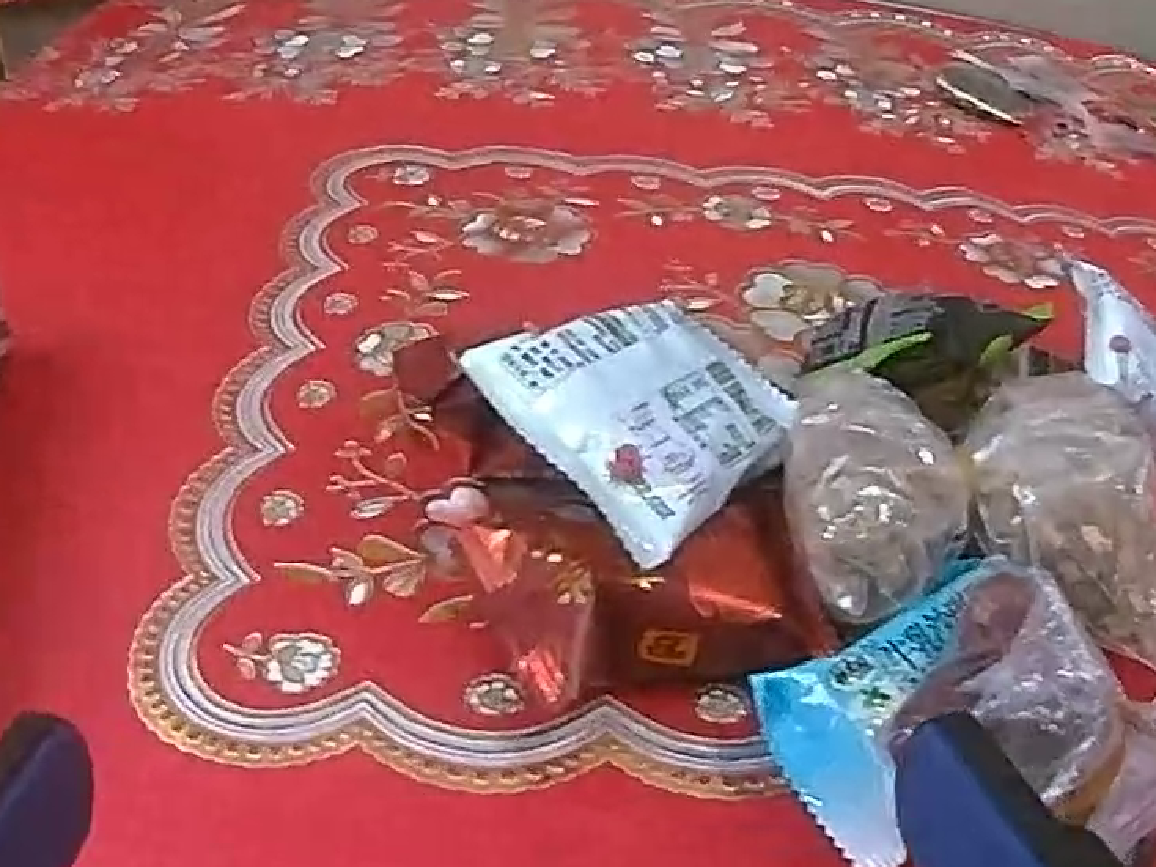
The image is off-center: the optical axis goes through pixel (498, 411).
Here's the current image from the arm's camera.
- Assuming the axes x right, y up, z backward, what is the location of the white packet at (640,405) in inches relative to the camera?
= 1.3, 0.3, -8.2
